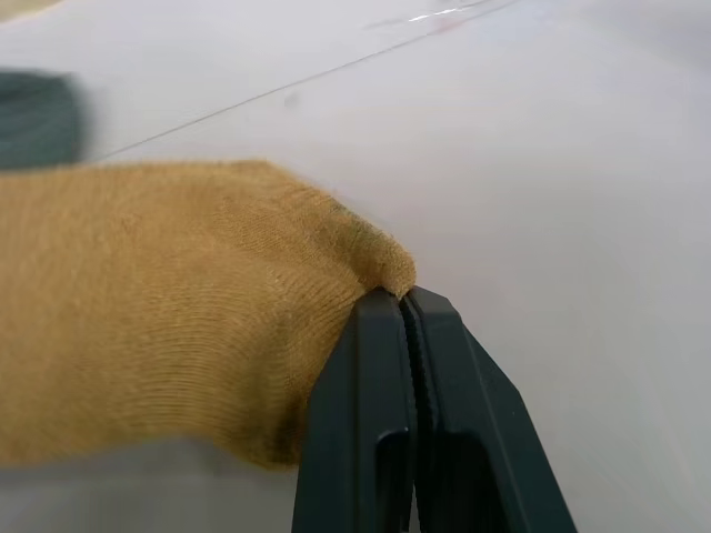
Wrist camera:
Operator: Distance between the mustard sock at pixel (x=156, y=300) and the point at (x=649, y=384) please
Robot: 0.100 meters.
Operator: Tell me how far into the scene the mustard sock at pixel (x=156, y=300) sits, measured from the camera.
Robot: 0.085 meters.
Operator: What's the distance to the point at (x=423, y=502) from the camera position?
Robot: 0.065 meters.
